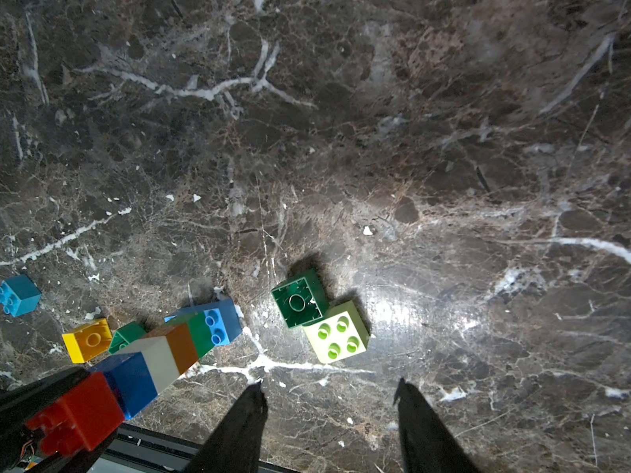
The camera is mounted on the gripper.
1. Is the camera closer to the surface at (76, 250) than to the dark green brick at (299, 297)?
no
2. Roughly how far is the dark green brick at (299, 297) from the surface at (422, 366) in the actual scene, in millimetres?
about 107 millimetres
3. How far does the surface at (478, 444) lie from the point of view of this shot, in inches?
about 7.7 inches
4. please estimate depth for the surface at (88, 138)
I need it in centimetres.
about 26.2 centimetres
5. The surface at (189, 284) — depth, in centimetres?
about 25.8 centimetres
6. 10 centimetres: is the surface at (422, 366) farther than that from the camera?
yes
